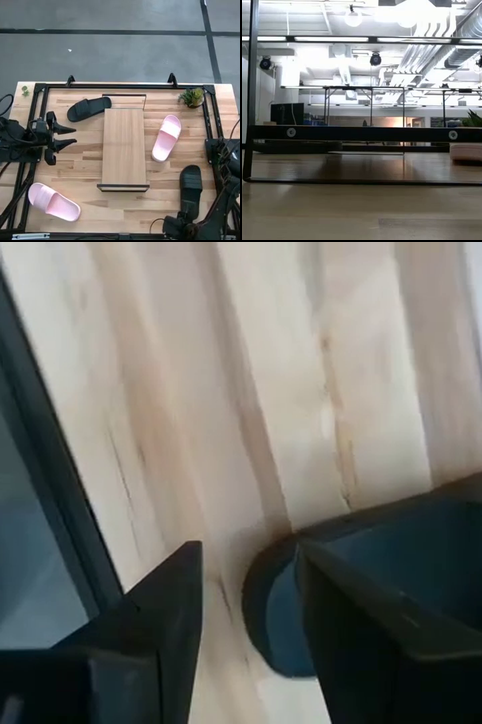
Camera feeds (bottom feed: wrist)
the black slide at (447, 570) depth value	25 cm
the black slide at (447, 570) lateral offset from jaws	12 cm right
